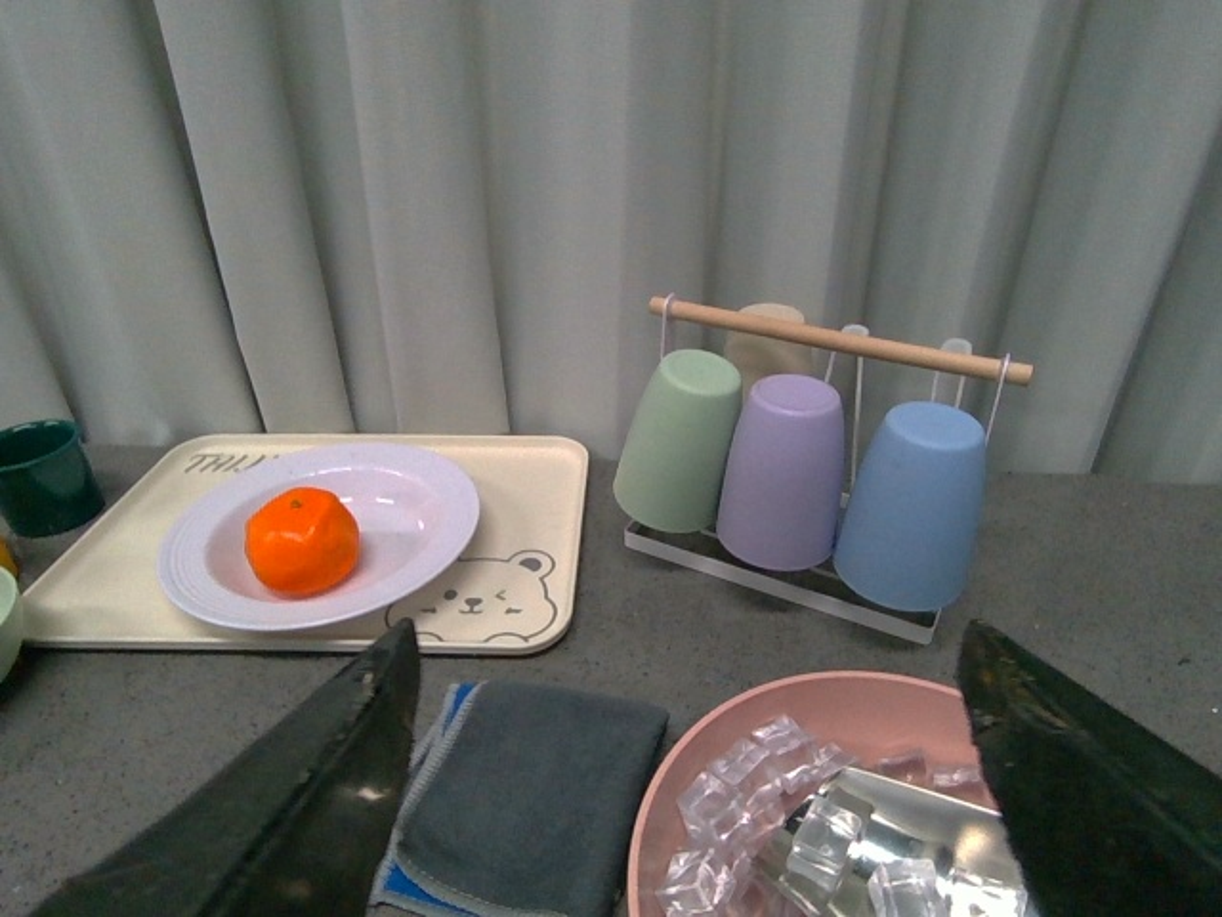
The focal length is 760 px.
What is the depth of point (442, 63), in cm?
53.3
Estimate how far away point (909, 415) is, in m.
0.426
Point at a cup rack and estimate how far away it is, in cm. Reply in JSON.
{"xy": [816, 587], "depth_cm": 52.1}
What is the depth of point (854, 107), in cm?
54.2
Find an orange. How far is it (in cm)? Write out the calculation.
Position in the image: (302, 535)
Opposite edges: (253, 567), (352, 517)
Span in pixels = sqrt((352 - 253)**2 + (567 - 517)**2) = 111 px
True span ~ 7.1 cm
Depth = focal length * true span / span in pixels = 760 * 7.1 / 111 = 48.6 cm
